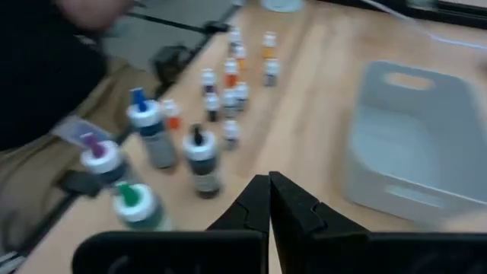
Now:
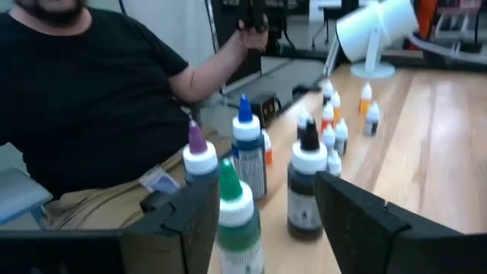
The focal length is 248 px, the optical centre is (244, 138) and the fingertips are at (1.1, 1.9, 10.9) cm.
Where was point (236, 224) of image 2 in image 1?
[140, 220]
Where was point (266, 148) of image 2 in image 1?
[171, 115]
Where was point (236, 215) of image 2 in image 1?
[139, 215]
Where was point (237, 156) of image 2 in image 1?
[141, 136]
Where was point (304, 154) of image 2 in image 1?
[195, 148]
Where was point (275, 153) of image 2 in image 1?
[182, 114]
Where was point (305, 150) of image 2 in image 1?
[195, 144]
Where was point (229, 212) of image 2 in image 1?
[133, 215]
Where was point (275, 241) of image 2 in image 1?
[183, 201]
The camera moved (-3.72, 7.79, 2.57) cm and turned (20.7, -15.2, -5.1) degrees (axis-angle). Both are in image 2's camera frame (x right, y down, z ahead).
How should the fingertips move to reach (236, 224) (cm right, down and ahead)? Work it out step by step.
Same point in image 1: (140, 220)
Lens distortion: small
Without the rotation = (140, 220) rotated by (-20.7, 15.2, 5.1) degrees = (187, 317)
Shift in y = 317 - 224 = 93 px
Pixels from centre = 317 - 138 = 179 px
Depth = (focal length * move down - pixels from centre * move ahead) / shift = (248 * 7.79 - 179 * 2.57) / 93 = (1931.92 - 460.03) / 93 = 1471.89 / 93 = 15.8 cm
Right of the camera = (x - centre x) * depth / focal length = (236 - 244) * 15.8 / 248 = -0.5 cm
Down from the camera = (y - centre y) * depth / focal length = (224 - 138) * 15.8 / 248 = 5.5 cm
From the fingertips = (right, down, depth) - fingertips = (-0.5, 5.5, 15.8) - (1.1, 1.9, 10.9) = (-1.6, 3.6, 4.9) cm
If I closed now, would that point be between the fingertips? no
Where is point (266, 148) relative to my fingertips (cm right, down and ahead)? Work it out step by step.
Same point in image 1: (171, 115)
Lens distortion: small
Without the rotation = (171, 115) rotated by (-20.7, 15.2, 5.1) degrees = (237, 202)
Shift in y = 202 - 148 = 54 px
Pixels from centre = 202 - 138 = 64 px
Depth = (focal length * move down - pixels from centre * move ahead) / shift = (248 * 7.79 - 64 * 2.57) / 54 = (1931.92 - 164.48) / 54 = 1767.44 / 54 = 32.7 cm
Right of the camera = (x - centre x) * depth / focal length = (266 - 244) * 32.7 / 248 = 2.9 cm
Down from the camera = (y - centre y) * depth / focal length = (148 - 138) * 32.7 / 248 = 1.3 cm
From the fingertips = (right, down, depth) - fingertips = (2.9, 1.3, 32.7) - (1.1, 1.9, 10.9) = (1.8, -0.6, 21.8) cm
If I closed now, would that point be between the fingertips? no
